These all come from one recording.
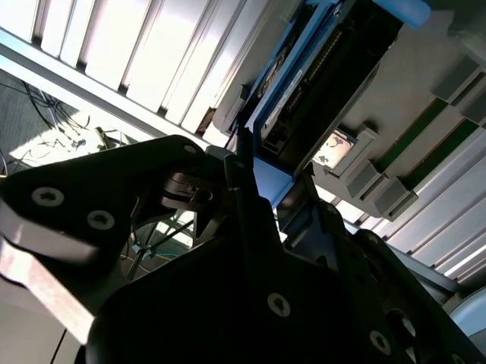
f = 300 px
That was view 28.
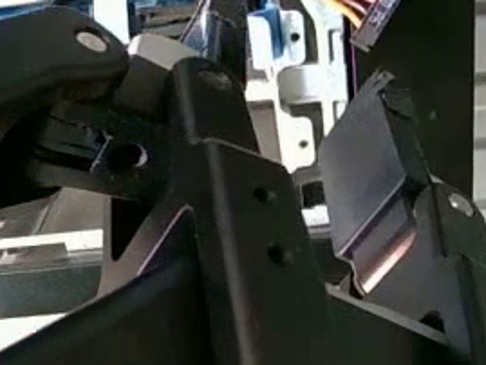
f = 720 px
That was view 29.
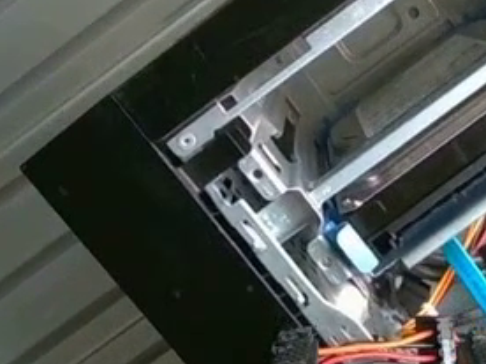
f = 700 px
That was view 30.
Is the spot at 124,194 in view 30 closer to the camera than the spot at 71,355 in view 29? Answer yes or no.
no
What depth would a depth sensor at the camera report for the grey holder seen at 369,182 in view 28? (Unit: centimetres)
approx. 27.2 centimetres
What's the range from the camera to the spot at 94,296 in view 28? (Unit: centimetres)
approx. 6.1 centimetres
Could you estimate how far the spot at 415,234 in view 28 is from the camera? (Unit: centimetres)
approx. 33.6 centimetres
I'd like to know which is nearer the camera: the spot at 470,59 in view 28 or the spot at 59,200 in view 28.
the spot at 59,200 in view 28
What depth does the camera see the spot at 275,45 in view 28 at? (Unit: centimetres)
approx. 23.8 centimetres
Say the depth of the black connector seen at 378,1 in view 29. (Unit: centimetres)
approx. 18.3 centimetres
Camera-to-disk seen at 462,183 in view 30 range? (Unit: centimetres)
approx. 22.1 centimetres
